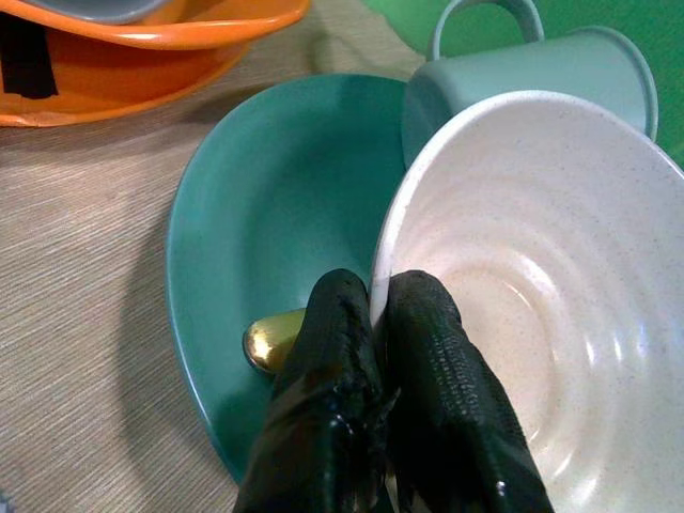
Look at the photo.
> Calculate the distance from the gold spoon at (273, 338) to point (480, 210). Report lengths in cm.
8.0 centimetres
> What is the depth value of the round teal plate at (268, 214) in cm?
15.7 centimetres
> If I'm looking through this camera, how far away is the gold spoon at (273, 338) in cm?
13.4 centimetres
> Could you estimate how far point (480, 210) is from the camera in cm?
14.5 centimetres
